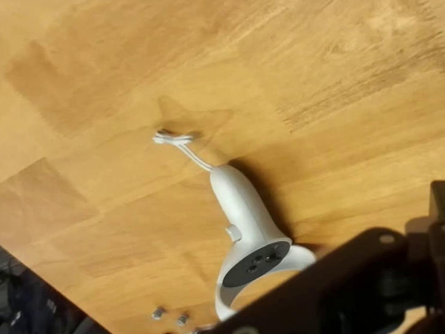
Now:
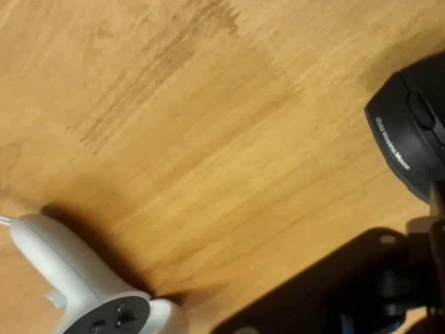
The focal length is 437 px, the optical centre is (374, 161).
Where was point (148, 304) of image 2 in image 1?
[289, 247]
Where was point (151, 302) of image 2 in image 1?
[292, 246]
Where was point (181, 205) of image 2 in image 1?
[345, 183]
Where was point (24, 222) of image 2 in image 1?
[222, 171]
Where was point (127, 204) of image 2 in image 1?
[301, 173]
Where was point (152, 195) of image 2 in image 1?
[324, 171]
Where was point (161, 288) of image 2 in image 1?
[301, 238]
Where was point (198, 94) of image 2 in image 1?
[394, 109]
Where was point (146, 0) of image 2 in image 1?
[383, 34]
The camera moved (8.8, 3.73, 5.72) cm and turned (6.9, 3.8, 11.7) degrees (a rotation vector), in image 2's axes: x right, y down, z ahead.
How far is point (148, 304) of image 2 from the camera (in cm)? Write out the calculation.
In image 1: (289, 247)
Lens distortion: small
Without the rotation = (289, 247) rotated by (-6.9, -3.8, -11.7) degrees = (281, 324)
Disparity in x = 281 - 148 = 133 px
Pixels from centre = 281 - 374 = -93 px
Depth = (focal length * move right - pixels from centre * move ahead) / disparity = (437 * 8.8 - (-93) * 5.72) / 133 = (3845.6 - (-531.96)) / 133 = 4377.56 / 133 = 32.9 cm
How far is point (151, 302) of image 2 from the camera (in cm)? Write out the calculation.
In image 1: (292, 246)
Lens distortion: small
Without the rotation = (292, 246) rotated by (-6.9, -3.8, -11.7) degrees = (284, 322)
Disparity in x = 284 - 151 = 133 px
Pixels from centre = 284 - 374 = -90 px
Depth = (focal length * move right - pixels from centre * move ahead) / disparity = (437 * 8.8 - (-90) * 5.72) / 133 = (3845.6 - (-514.8)) / 133 = 4360.4 / 133 = 32.8 cm
